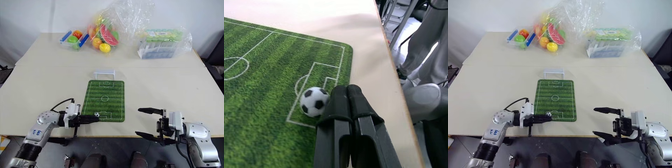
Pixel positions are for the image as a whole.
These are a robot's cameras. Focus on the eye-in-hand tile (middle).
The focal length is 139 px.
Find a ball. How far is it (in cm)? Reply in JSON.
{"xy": [314, 101], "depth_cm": 9.8}
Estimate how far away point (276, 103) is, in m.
0.111
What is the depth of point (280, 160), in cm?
8.3
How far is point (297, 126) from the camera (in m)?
0.098
